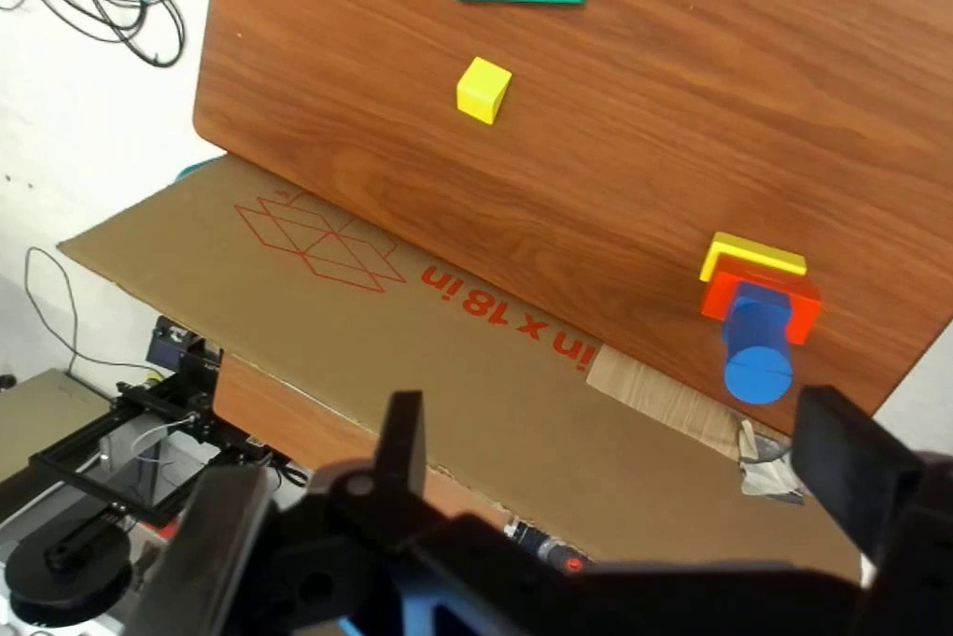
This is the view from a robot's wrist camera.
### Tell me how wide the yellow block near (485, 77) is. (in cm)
The yellow block near (485, 77): about 3.4 centimetres.

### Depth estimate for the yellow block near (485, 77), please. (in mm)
It's about 483 millimetres away.

